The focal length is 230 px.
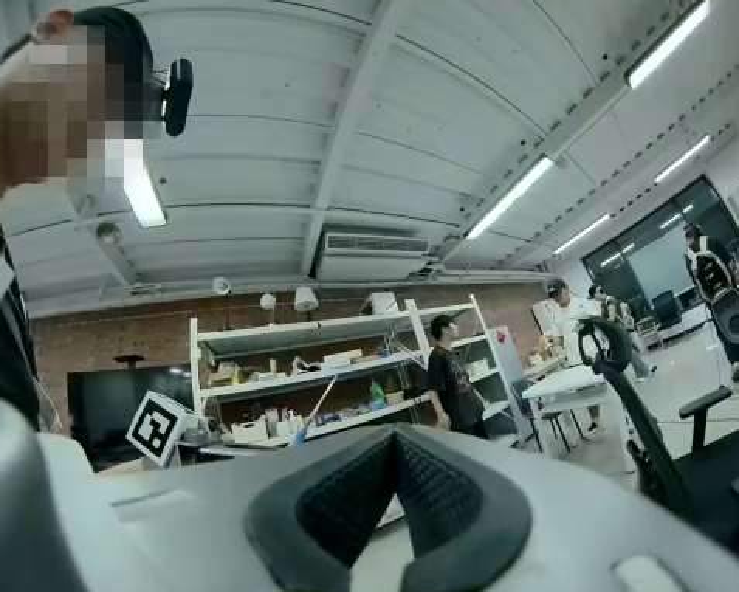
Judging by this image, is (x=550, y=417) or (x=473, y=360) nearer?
(x=550, y=417)

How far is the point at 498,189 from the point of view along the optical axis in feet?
7.674

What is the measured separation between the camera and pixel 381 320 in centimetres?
225.8

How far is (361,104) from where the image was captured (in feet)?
3.954

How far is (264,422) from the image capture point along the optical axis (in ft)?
4.821

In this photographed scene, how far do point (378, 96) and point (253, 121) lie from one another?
0.845 metres

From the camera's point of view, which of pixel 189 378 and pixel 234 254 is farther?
pixel 234 254

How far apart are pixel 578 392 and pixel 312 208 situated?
280.0 cm

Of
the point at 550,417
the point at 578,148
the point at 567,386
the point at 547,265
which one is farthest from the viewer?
the point at 547,265

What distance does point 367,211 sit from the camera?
2.379 m

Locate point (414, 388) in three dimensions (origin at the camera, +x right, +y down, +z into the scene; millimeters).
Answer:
(425, 895, 2135)

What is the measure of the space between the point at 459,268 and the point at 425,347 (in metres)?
2.350

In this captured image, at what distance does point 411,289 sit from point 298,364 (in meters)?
1.988

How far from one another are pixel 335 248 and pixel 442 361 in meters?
1.459

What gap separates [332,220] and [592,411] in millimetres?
3326

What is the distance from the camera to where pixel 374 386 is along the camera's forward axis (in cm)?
219.7

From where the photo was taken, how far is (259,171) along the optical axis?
5.474 feet

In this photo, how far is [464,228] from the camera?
2.826m

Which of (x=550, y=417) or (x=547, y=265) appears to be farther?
(x=547, y=265)

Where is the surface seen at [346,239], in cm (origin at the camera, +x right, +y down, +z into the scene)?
(-23.4, -55.9, 230.3)

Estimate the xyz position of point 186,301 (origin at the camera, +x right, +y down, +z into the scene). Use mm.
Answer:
(-1975, 34, 2239)

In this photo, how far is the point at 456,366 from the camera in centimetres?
167.1

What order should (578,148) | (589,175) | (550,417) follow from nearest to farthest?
(550,417) → (578,148) → (589,175)
